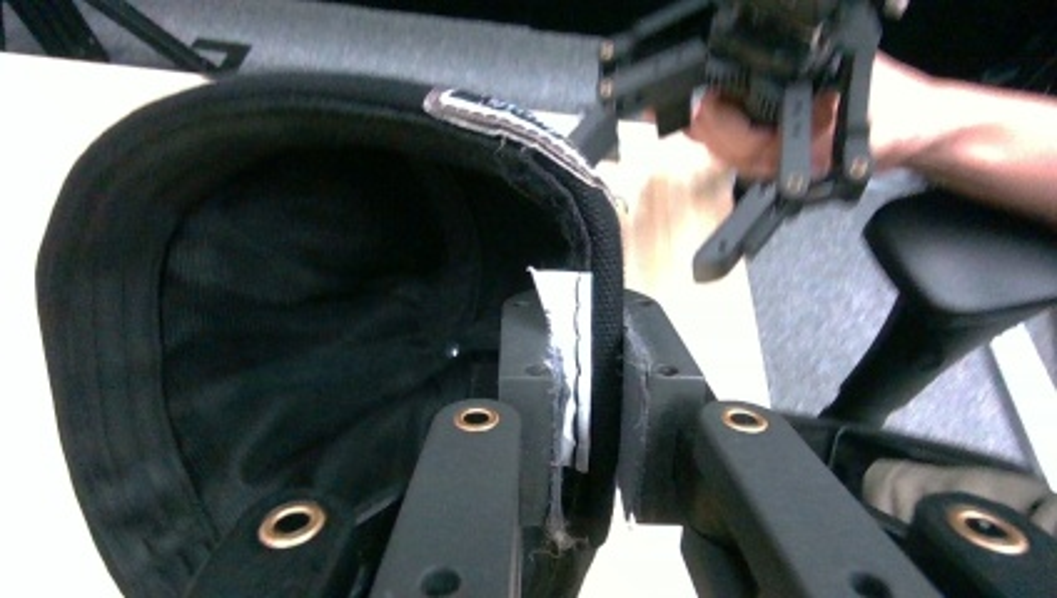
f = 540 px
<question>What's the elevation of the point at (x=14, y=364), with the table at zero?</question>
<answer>It's 0.0 cm up.</answer>
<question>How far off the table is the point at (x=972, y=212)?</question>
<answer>It's 1.8 cm up.</answer>
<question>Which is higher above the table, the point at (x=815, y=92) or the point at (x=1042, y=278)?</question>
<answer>The point at (x=815, y=92) is higher.</answer>
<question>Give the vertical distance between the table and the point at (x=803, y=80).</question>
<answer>Its height is 12.4 cm.</answer>
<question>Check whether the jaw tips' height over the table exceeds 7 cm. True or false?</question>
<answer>true</answer>
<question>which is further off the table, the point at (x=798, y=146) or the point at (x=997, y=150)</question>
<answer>It's the point at (x=798, y=146).</answer>
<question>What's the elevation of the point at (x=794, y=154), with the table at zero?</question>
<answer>Its height is 11.4 cm.</answer>
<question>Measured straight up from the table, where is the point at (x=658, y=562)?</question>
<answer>It's 0.0 cm up.</answer>
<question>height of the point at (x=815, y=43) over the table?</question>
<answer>Its height is 13.3 cm.</answer>
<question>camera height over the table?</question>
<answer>The camera is at 25.1 cm.</answer>
